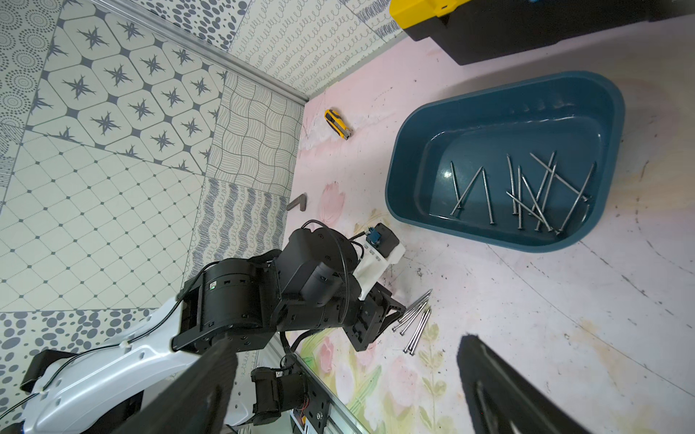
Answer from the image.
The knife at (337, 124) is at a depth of 0.627 meters.
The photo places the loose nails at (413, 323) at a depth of 0.385 meters.
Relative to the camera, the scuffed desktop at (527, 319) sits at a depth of 0.275 meters.
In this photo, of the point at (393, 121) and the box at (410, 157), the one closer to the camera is the box at (410, 157).
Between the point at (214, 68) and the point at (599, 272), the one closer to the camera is the point at (599, 272).
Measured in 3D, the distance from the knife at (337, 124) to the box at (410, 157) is 0.287 meters.
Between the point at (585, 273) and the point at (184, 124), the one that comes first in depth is the point at (585, 273).
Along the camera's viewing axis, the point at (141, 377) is 0.241 meters out.
